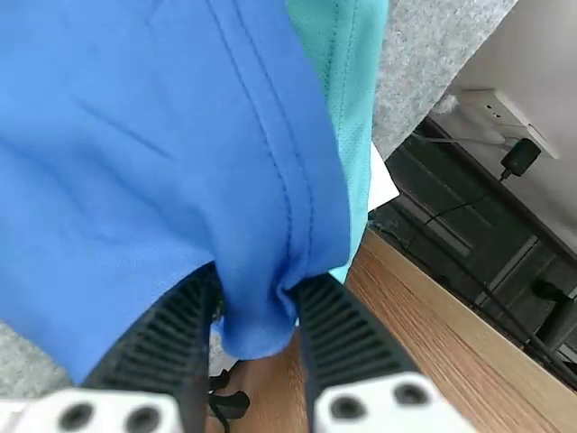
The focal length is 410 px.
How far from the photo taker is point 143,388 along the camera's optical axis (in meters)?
0.080

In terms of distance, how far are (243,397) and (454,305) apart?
183 mm

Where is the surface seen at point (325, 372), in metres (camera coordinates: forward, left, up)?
(0.085, -0.009, -0.033)

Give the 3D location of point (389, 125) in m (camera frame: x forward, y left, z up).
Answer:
(0.216, -0.056, 0.045)

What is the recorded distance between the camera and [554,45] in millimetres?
453

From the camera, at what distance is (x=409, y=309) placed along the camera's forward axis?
0.286 meters

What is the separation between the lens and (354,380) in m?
0.082

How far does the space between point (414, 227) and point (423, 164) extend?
16.4cm

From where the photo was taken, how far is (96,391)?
3.01 inches

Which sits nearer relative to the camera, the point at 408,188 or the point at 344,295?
the point at 344,295

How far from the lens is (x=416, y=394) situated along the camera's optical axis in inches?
3.09

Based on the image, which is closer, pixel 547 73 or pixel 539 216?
pixel 547 73

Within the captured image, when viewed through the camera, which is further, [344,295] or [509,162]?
[509,162]

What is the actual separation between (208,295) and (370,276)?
0.242m

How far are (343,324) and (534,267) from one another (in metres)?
1.239

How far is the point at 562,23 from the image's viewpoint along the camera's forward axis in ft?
1.369

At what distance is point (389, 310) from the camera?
29.6cm
